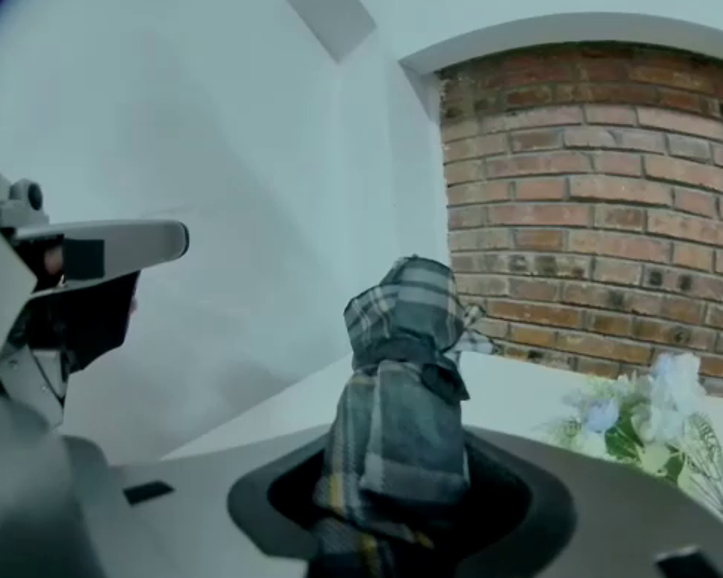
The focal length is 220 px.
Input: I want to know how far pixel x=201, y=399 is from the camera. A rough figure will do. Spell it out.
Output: twenty-nine centimetres
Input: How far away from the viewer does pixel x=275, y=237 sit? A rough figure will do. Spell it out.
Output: thirty-eight centimetres
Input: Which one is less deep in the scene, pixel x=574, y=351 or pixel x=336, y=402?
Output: pixel x=336, y=402
